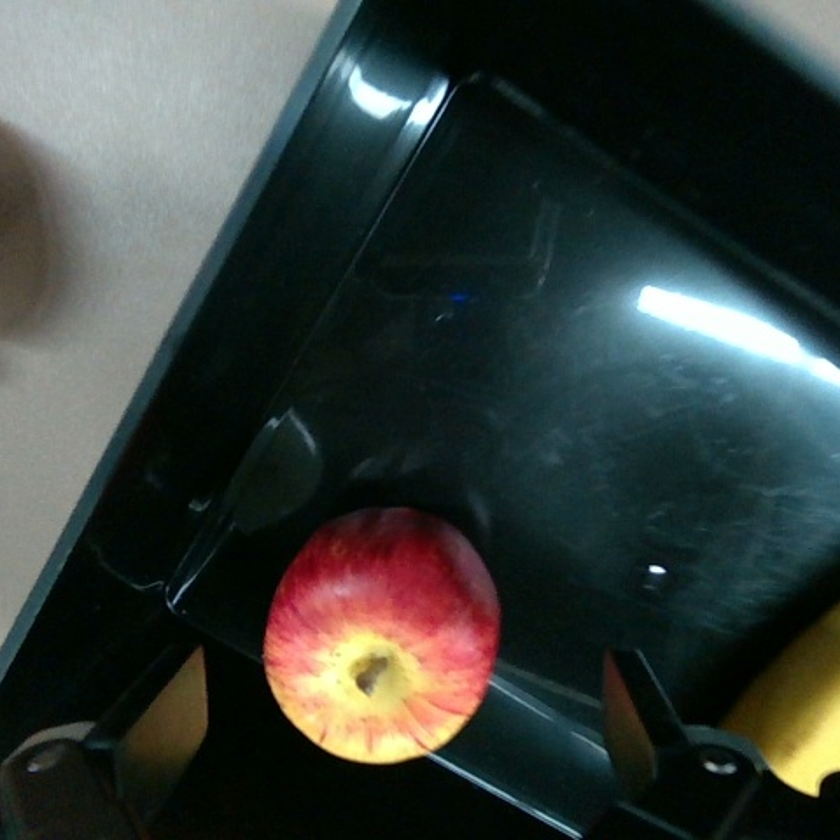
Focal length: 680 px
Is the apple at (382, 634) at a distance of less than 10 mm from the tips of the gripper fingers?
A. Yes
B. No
B
